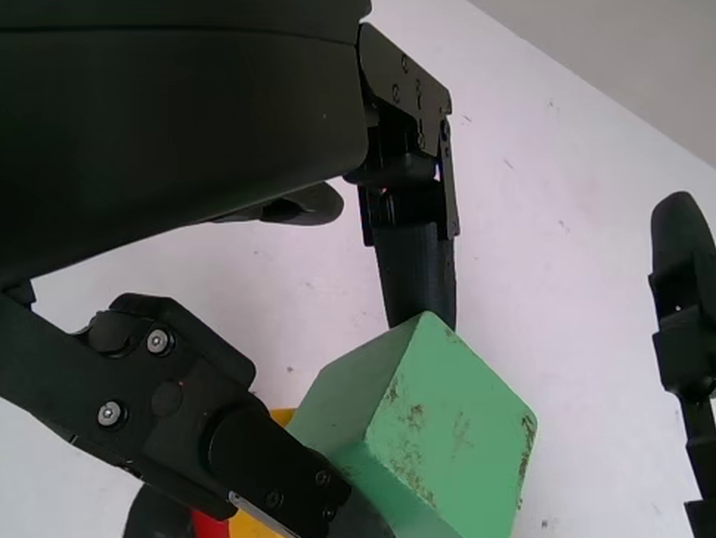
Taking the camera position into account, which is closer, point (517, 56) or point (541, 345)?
point (541, 345)

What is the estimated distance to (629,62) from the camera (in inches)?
22.24

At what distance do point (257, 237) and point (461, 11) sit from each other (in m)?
0.337

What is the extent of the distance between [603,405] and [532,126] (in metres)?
0.240

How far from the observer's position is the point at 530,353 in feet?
1.260

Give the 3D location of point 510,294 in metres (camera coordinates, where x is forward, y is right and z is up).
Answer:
(0.398, 0.102, -0.018)

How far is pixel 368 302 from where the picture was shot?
13.55 inches

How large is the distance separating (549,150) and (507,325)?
191mm

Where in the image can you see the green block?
[421, 438]

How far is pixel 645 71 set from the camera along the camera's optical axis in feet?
1.864

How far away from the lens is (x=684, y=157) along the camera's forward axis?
0.615m

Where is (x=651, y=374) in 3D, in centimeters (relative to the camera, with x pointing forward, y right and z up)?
(43.0, 21.3, -7.7)

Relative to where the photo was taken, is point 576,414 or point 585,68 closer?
point 576,414

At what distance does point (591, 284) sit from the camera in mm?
444

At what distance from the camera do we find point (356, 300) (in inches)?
13.41

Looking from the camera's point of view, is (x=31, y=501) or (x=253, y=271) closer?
(x=31, y=501)

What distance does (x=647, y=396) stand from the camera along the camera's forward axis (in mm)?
417

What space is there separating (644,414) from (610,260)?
0.123 metres
